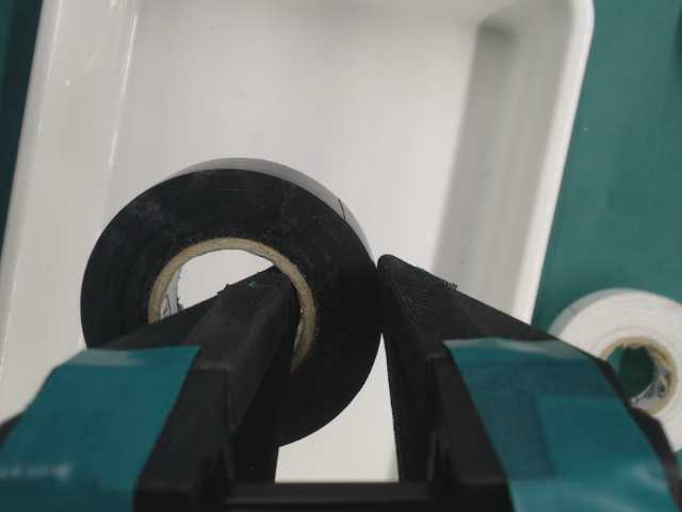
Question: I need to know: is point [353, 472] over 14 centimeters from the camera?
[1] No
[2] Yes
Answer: 2

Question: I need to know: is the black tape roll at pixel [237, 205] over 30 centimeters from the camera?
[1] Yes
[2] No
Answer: 2

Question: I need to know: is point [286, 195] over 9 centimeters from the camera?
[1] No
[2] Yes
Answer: 2

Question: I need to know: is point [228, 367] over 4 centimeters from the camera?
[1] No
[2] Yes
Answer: 2

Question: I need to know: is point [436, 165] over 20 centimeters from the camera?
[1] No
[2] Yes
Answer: 2

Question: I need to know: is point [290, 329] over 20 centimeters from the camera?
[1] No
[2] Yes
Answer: 1

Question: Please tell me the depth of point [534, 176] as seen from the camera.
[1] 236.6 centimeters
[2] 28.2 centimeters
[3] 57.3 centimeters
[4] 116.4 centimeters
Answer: 2

